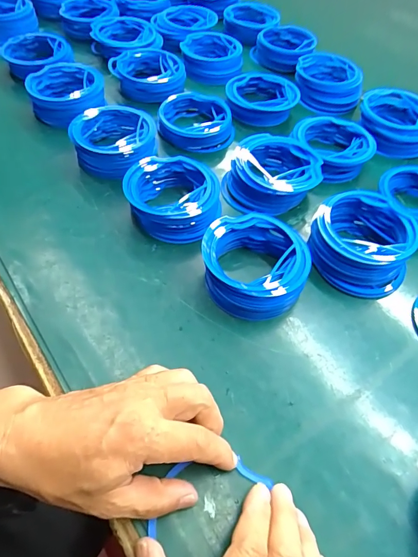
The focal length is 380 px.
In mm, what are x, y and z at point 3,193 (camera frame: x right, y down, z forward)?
(-239, -98, 447)

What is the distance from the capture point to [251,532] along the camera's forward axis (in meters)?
0.230

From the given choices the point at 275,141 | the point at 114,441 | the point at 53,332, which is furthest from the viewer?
the point at 275,141

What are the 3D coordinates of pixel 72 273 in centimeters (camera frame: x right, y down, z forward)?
(-13.5, -0.5, 38.3)

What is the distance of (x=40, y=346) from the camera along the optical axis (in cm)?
33.7

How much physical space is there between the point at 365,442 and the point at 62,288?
296 mm

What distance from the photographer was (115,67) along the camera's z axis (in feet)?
1.915

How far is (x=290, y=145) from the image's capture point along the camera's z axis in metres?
0.472

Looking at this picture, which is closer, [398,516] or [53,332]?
[398,516]

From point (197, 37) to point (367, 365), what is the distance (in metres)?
0.588

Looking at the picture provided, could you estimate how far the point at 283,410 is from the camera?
12.33 inches

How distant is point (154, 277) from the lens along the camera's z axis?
38.5 cm

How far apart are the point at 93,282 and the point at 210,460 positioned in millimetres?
202

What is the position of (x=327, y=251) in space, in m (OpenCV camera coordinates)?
(0.118, -0.027, 0.384)

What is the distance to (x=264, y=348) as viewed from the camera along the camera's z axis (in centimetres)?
34.6

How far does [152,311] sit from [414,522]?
25.8 cm

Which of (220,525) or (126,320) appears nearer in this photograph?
(220,525)

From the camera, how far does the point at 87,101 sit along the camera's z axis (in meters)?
0.501

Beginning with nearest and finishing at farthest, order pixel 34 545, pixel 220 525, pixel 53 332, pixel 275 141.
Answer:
pixel 220 525 → pixel 53 332 → pixel 34 545 → pixel 275 141

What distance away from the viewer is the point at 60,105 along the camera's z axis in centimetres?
50.0

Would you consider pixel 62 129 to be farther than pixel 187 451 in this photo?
Yes

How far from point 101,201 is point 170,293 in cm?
15.0

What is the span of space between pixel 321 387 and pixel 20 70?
0.597m
